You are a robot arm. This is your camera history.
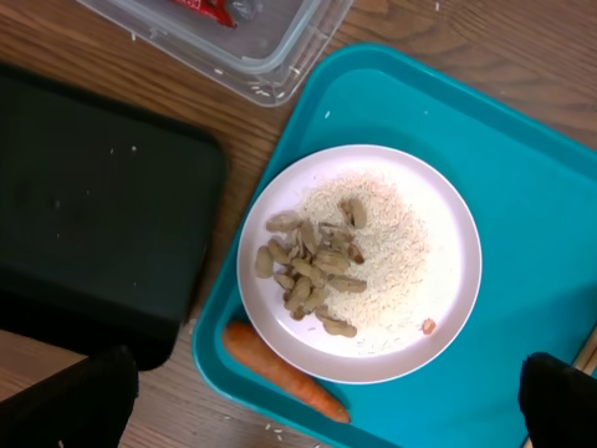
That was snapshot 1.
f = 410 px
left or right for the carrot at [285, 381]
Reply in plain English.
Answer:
I'd say left.
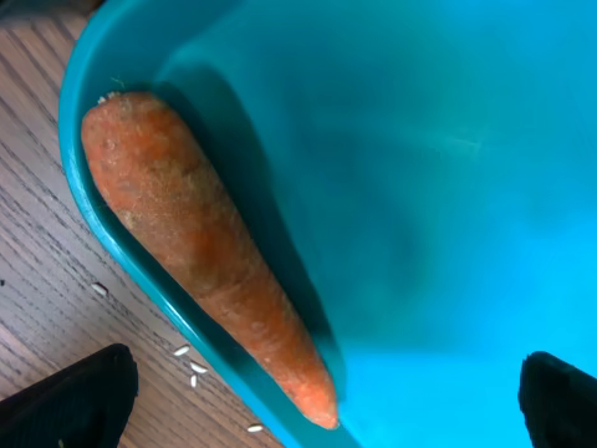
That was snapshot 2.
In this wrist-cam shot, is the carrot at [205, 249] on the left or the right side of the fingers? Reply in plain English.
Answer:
It's left for the carrot at [205, 249].
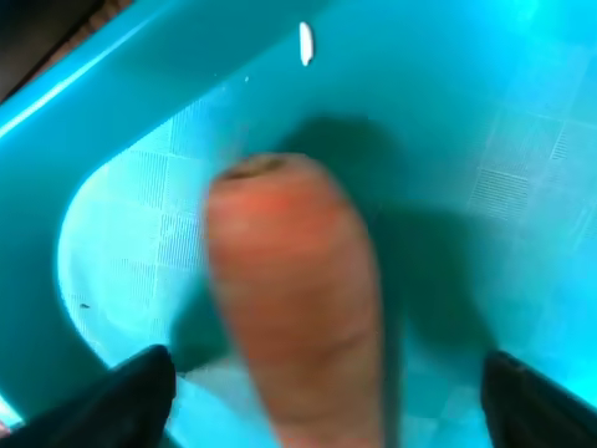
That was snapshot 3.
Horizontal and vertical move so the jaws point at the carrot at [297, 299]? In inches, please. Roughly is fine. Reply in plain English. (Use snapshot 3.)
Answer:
Move 0 inches left and 1 inch up.
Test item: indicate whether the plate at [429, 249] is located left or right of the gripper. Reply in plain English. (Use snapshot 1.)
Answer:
Right, judging by the image.
